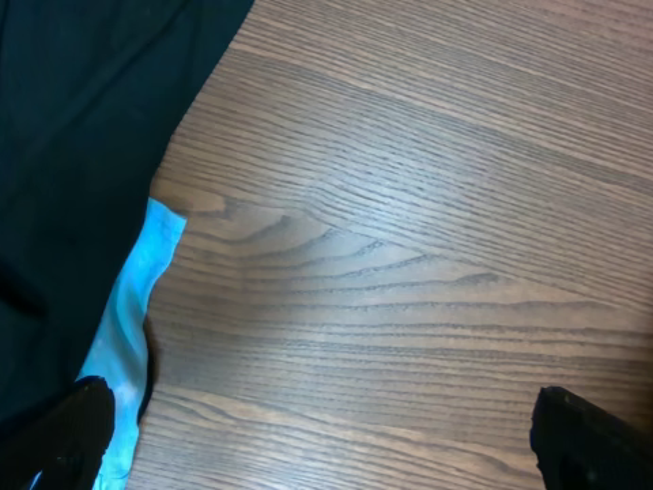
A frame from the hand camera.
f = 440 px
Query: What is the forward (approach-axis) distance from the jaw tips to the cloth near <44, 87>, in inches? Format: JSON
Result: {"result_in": 6.9}
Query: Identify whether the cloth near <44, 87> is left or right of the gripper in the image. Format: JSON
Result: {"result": "left"}
